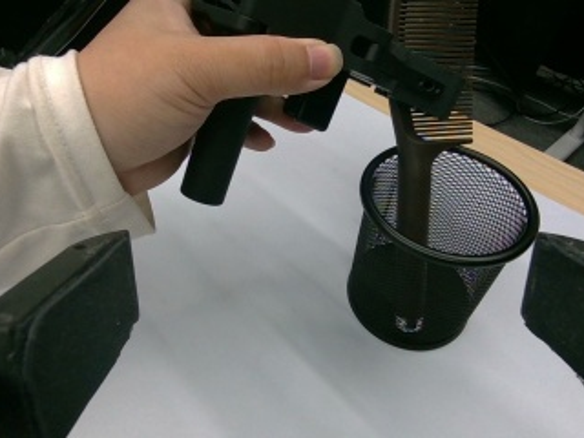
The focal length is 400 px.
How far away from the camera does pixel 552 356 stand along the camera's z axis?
249 millimetres

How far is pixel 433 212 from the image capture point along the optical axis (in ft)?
0.820

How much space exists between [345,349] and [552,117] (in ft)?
5.903

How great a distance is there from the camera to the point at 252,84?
14.9cm

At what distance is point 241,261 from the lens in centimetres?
29.6

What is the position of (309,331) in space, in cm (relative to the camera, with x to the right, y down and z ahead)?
(1.1, 7.3, 25.9)

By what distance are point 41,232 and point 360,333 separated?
190 mm

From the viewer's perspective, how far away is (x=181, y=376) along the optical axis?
0.237 metres

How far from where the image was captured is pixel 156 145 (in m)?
0.161

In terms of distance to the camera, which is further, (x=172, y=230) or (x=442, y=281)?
(x=172, y=230)

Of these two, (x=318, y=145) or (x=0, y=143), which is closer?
(x=0, y=143)

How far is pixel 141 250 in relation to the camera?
0.986 feet

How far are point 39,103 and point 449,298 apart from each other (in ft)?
0.682

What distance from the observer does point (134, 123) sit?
15.2 cm

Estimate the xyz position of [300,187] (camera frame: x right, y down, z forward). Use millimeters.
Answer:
(8, -28, 353)

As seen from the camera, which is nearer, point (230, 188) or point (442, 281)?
point (442, 281)

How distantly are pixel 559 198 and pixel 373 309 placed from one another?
262mm
